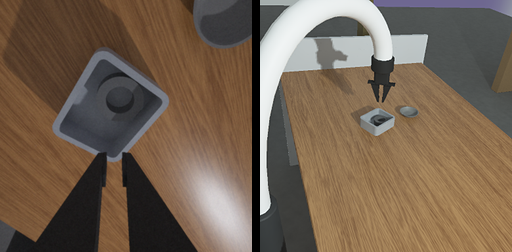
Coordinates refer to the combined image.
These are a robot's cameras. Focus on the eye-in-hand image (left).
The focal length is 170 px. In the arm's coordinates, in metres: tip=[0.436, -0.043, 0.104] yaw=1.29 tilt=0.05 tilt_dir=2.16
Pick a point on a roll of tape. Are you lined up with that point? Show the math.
Roll of tape: pixel (123, 110)
Going straight down, the gripper lands at: (112, 104)
Error right in the image ~ 0.013 m
Error up in the image ~ -0.002 m
Image right, in the arm's axes = (cos(yaw), sin(yaw)) = (cos(1.29), sin(1.29)) = (0.277, 0.961)
Image up, in the arm's axes = (-sin(yaw), cos(yaw)) = (-0.961, 0.277)
Move = error right * image right + error up * image up = 0.013 * (0.277, 0.961) + (-0.002) * (-0.961, 0.277) = (0.006, 0.012) m
Goal = tip + move = (0.436, -0.043) + (0.006, 0.012) = (0.442, -0.031) m
Length of the move = sqrt(0.006**2 + 0.012**2) = 0.013 m
Lined up (within 0.02 m)? 0.013 < 0.02, so yes
